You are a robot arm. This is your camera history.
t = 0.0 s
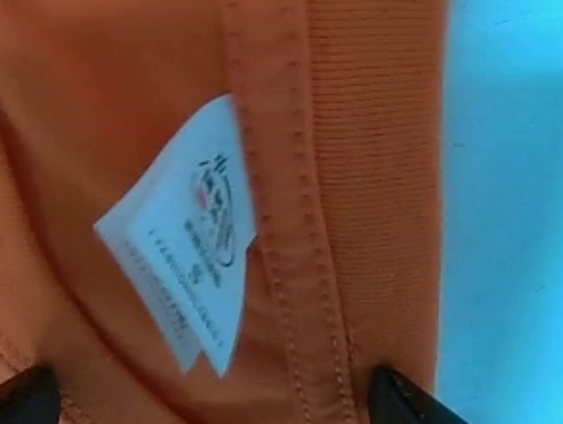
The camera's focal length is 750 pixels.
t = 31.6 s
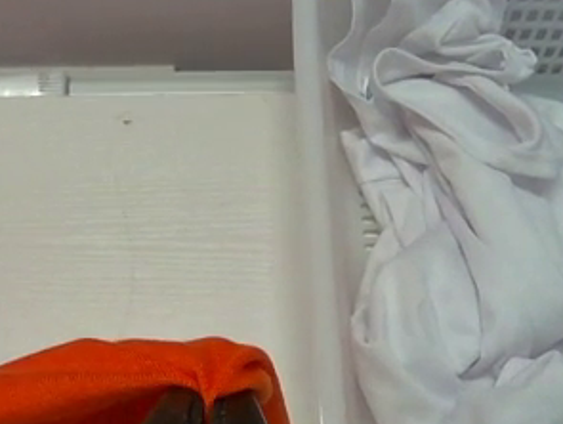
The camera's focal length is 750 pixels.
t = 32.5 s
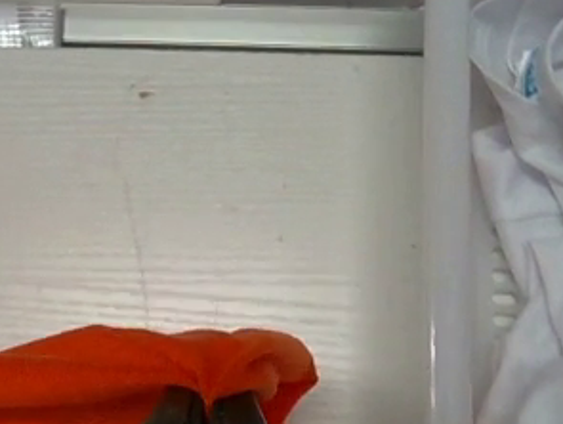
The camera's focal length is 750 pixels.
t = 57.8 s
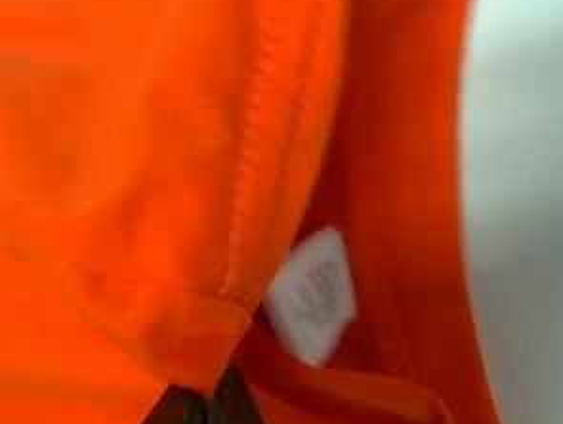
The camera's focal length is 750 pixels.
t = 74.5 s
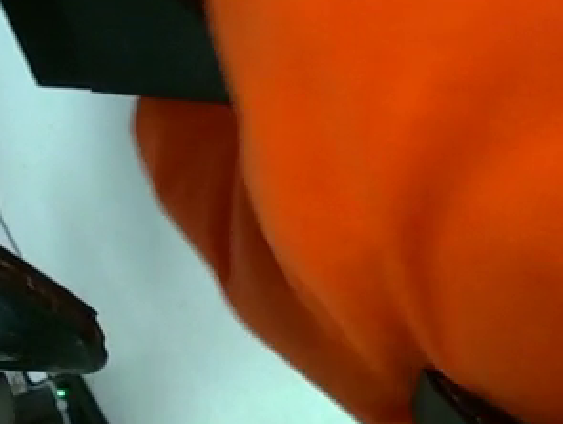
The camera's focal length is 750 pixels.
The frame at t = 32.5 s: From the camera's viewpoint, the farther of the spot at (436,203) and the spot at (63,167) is the spot at (63,167).
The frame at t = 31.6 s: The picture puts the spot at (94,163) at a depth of 504 millimeters.
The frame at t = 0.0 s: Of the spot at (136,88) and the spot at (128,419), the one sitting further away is the spot at (128,419).
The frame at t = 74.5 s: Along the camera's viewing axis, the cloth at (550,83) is 115 millimeters out.
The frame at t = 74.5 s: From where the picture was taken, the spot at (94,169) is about 421 millimeters away.
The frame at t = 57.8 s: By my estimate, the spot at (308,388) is 174 millimeters from the camera.
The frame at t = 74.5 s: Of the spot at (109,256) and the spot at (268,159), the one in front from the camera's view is the spot at (268,159).
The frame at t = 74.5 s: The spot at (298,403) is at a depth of 260 millimeters.
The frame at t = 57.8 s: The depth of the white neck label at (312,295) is 182 millimeters.
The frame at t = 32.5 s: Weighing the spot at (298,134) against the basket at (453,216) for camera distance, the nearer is the basket at (453,216).
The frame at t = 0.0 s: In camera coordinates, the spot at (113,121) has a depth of 114 millimeters.
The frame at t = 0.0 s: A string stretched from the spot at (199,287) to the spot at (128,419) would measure 42 millimeters.
